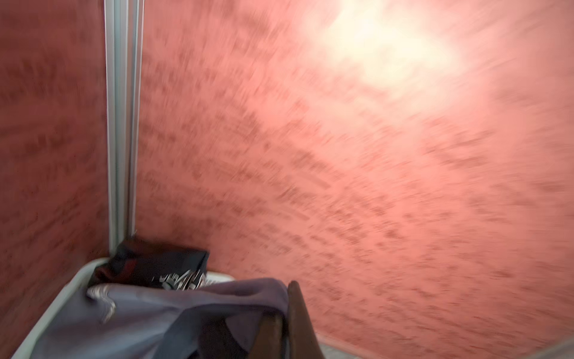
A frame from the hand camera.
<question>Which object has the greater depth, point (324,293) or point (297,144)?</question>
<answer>point (324,293)</answer>
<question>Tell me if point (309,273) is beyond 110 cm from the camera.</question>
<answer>No</answer>
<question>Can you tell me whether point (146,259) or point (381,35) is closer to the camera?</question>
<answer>point (381,35)</answer>
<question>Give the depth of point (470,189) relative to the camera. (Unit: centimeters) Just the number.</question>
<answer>37.1</answer>
